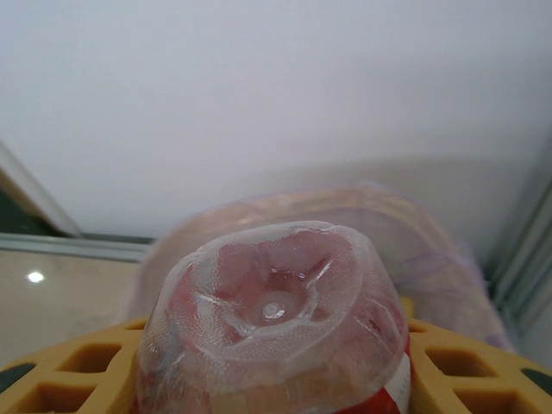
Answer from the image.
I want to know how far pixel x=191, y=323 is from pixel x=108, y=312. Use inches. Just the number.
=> 25.0
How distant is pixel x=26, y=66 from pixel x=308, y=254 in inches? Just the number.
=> 24.3
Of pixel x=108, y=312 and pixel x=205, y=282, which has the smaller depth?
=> pixel x=205, y=282
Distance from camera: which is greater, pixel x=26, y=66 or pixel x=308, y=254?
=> pixel x=26, y=66
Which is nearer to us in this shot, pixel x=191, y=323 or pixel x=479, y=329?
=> pixel x=191, y=323
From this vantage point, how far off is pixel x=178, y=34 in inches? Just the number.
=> 16.5
